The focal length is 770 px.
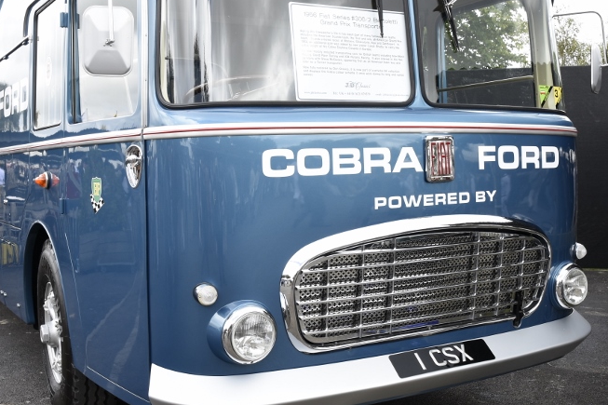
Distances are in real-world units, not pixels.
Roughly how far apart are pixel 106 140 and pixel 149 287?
32.5 inches

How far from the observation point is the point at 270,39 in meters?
3.48

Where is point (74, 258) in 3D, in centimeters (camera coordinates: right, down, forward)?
(-127, 31, 428)

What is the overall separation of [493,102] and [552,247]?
846 millimetres

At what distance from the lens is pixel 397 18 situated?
376 cm

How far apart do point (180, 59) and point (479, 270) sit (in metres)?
1.79

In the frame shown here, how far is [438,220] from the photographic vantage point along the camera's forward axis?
12.0ft

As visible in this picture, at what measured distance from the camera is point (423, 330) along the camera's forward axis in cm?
375

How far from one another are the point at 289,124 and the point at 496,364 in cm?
162

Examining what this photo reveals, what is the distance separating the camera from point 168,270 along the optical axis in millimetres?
3414

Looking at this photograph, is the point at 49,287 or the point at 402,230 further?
the point at 49,287

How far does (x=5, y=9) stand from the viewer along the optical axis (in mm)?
6765

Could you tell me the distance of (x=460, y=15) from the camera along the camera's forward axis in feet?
13.3

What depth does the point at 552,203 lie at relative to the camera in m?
4.14

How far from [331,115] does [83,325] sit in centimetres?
186

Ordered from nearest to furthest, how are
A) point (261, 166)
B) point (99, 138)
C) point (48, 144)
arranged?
point (261, 166) < point (99, 138) < point (48, 144)

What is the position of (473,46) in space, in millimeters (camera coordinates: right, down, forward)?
(919, -848, 4141)

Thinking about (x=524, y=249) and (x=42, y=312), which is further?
(x=42, y=312)

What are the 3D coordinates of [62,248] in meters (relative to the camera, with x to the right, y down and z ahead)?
(-1.39, 0.26, 4.47)

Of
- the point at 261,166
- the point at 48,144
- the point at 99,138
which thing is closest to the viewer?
the point at 261,166

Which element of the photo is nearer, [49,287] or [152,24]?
[152,24]

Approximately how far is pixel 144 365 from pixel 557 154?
2.45 meters

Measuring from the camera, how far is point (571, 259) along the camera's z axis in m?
4.31
